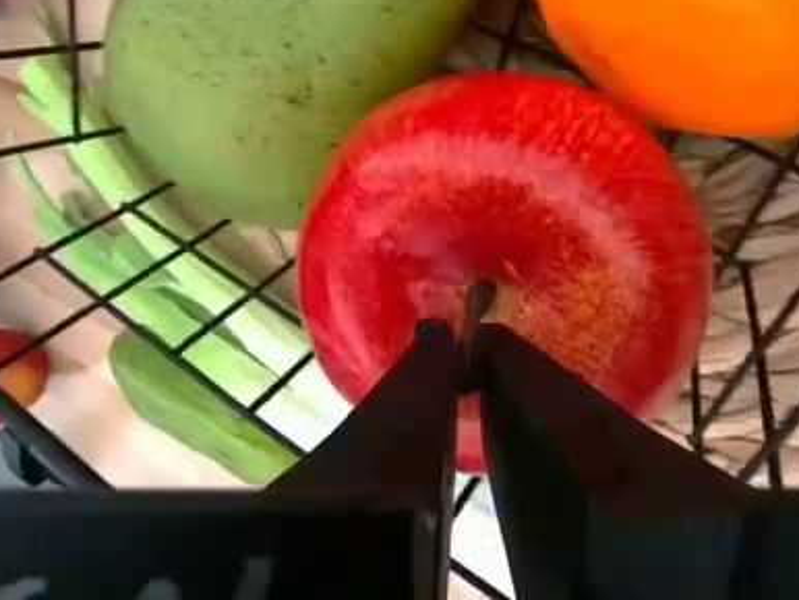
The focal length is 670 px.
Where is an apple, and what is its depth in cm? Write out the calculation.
Pixel: (508, 259)
Endpoints: (301, 234), (708, 249)
Span in pixels = sqrt((708 - 301)**2 + (249 - 234)**2) = 407 px
Real span ~ 7.6 cm
Depth = focal length * real span / span in pixels = 670 * 7.6 / 407 = 12.5 cm
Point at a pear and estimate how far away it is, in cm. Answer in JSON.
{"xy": [278, 42], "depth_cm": 14.9}
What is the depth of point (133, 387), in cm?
31.9
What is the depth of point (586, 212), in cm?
11.2
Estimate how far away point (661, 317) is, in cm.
11.7
